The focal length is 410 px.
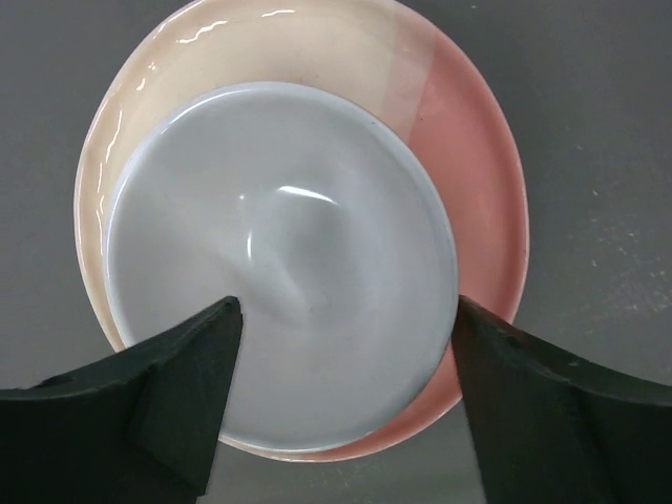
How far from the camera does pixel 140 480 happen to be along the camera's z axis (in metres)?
0.077

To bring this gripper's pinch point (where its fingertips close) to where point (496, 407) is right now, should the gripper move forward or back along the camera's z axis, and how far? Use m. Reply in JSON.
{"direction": "back", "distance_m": 0.048}

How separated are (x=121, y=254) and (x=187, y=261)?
0.022 m

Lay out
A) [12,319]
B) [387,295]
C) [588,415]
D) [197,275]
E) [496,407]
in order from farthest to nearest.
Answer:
[12,319] > [197,275] > [387,295] > [496,407] > [588,415]

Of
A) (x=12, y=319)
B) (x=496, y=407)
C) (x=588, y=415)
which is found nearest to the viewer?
(x=588, y=415)

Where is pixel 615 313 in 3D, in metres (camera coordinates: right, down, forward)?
(0.109, 0.024, 0.161)

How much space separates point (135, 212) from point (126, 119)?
0.264 ft

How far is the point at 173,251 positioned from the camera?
0.146 m

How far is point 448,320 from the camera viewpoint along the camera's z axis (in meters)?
0.114

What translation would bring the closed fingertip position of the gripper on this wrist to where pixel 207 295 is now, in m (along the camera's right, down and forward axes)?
(-0.051, -0.003, 0.004)

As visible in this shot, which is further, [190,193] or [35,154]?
[35,154]

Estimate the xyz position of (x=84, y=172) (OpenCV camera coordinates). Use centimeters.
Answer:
(-12.6, -3.9, 19.9)

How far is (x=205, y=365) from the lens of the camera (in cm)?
11.1

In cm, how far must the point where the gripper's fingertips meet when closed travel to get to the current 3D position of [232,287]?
4.4

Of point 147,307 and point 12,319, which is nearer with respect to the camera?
point 147,307

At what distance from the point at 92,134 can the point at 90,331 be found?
10.8cm

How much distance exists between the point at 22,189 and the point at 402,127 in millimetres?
212

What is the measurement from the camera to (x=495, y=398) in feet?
0.333

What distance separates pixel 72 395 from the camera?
6.0cm

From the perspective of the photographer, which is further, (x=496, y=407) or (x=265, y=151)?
(x=265, y=151)

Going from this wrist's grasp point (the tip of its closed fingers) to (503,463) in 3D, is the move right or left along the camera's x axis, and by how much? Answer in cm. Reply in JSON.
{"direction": "right", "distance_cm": 3.8}

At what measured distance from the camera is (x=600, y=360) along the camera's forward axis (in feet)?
0.541

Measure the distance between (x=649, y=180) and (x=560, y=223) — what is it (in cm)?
3.4

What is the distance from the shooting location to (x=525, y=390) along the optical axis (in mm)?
84

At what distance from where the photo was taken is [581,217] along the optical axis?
160 mm

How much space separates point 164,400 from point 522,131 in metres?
0.154

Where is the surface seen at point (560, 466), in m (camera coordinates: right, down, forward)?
(0.038, 0.037, 0.071)
